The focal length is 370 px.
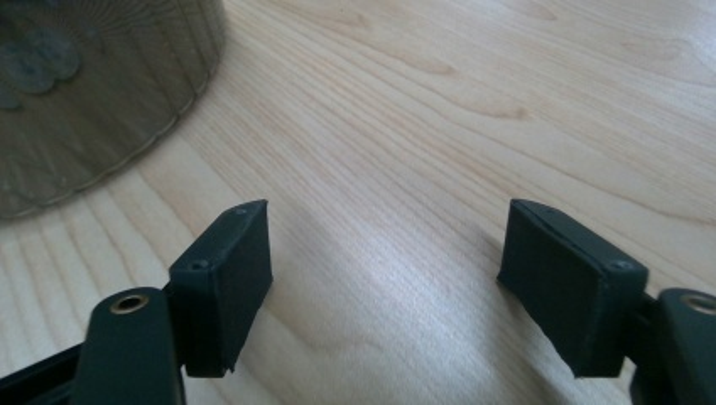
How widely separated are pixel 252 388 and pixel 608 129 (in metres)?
0.14

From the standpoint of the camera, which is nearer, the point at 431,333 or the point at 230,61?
the point at 431,333

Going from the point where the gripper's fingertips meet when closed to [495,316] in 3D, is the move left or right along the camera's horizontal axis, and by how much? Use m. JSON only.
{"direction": "right", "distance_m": 0.028}

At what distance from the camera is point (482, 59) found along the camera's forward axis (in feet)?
0.49

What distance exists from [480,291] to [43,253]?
0.13 meters

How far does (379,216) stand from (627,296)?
0.221 feet

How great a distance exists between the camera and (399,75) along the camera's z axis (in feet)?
0.48

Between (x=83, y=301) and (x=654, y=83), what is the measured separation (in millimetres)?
208

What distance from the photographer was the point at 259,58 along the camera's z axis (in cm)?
15.6

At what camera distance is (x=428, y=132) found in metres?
0.13

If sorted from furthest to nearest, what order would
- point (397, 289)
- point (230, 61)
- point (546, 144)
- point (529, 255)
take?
point (230, 61) → point (546, 144) → point (397, 289) → point (529, 255)

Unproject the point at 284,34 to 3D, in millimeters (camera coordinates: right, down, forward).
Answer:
(-32, -75, 163)

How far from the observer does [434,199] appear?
0.12m

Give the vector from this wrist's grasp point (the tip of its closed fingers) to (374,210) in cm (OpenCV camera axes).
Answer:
(-0.3, -0.4, 0.4)

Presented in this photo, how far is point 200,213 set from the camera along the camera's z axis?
11.9cm

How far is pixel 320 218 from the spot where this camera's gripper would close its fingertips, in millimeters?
21

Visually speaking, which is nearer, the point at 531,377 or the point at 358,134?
the point at 531,377

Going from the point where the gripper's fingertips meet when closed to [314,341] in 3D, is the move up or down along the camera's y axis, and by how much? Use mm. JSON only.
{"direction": "down", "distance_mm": 31}

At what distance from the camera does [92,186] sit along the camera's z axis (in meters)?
0.13

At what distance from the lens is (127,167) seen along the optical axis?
13.0 cm

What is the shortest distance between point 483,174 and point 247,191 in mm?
78

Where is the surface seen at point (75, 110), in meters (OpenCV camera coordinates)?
(-0.086, -0.028, 0.111)

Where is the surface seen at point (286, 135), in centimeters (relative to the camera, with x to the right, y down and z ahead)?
(-2.6, -2.4, 13.4)

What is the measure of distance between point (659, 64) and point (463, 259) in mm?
117

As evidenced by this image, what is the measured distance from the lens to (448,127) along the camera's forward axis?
0.13m

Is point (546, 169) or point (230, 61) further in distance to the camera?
point (230, 61)

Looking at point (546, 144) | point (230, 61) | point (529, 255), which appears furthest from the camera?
point (230, 61)
